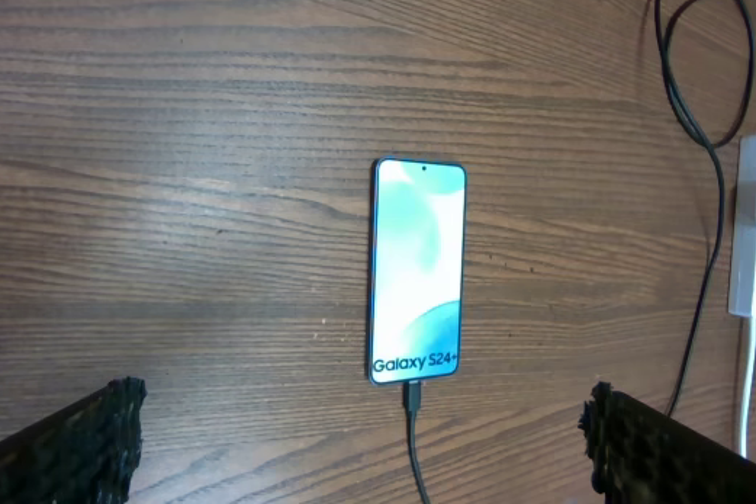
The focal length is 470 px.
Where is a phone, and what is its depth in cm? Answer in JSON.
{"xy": [418, 198], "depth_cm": 33.6}
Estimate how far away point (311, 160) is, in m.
0.308
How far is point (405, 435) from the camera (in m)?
0.352
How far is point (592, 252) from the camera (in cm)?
43.3
